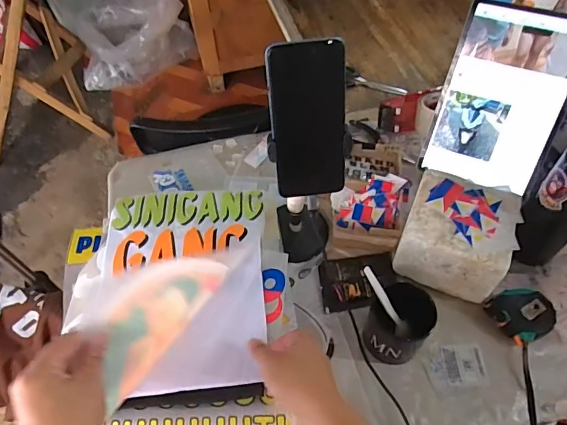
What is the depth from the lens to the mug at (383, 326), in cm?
59.1
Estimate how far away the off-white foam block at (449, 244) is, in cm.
65.3
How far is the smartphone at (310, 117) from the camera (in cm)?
45.2
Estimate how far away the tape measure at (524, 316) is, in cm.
61.9
